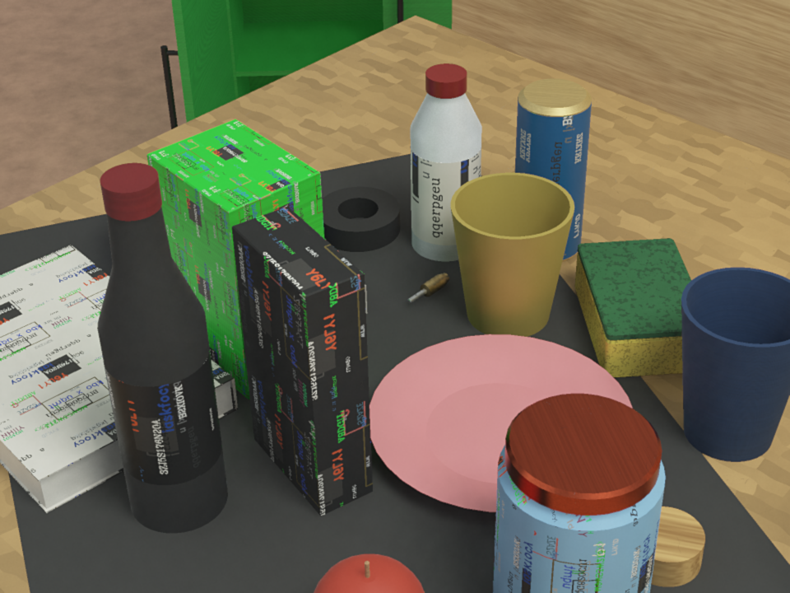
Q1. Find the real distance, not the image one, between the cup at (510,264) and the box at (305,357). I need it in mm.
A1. 210

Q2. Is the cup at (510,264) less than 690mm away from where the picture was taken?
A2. no

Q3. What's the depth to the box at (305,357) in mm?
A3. 754

